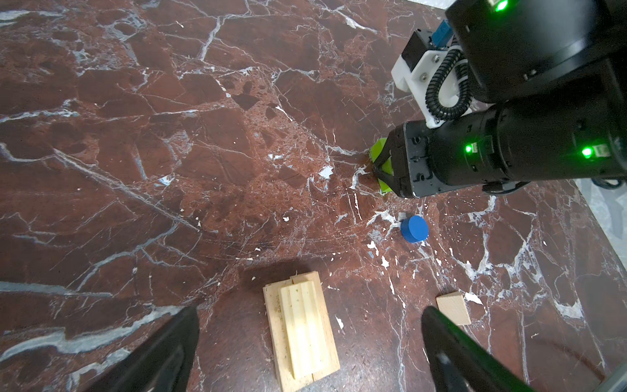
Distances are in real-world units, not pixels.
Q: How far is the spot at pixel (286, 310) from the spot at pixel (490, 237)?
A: Around 13.0 inches
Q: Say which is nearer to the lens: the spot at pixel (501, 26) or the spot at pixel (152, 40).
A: The spot at pixel (501, 26)
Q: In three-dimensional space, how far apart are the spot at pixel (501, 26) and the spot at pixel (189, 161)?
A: Around 10.2 inches
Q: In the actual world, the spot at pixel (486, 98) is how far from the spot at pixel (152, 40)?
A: Around 13.6 inches
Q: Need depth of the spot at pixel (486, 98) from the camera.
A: Around 5.4 inches
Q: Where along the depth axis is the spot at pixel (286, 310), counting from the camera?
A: Around 6.8 inches
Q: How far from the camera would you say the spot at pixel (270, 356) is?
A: Around 7.7 inches
